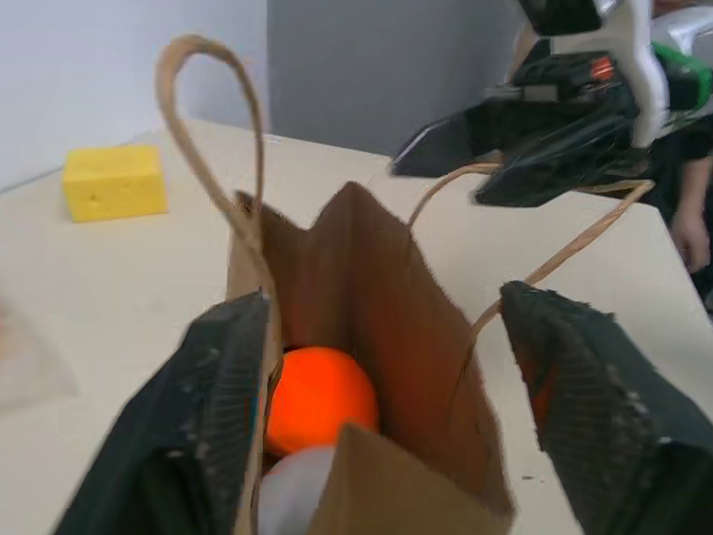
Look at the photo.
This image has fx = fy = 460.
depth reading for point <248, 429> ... 78 millimeters
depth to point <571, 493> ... 75 millimeters
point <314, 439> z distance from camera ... 230 millimeters
